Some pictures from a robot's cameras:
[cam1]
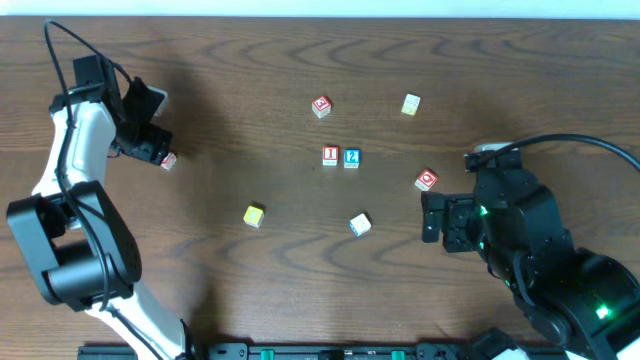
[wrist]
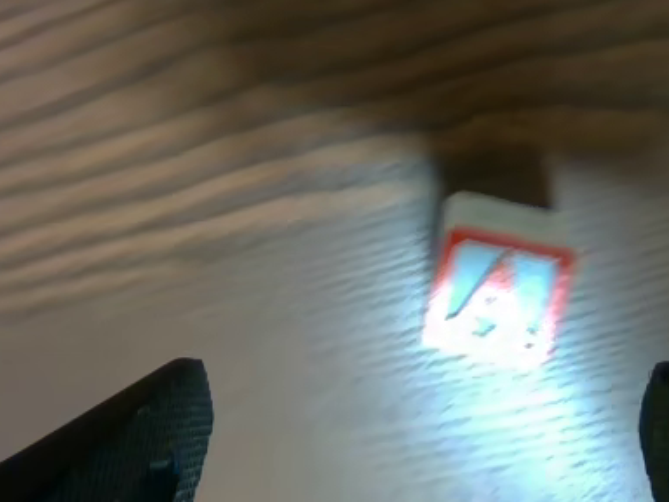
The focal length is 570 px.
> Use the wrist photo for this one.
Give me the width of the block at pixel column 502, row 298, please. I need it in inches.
1.2 inches
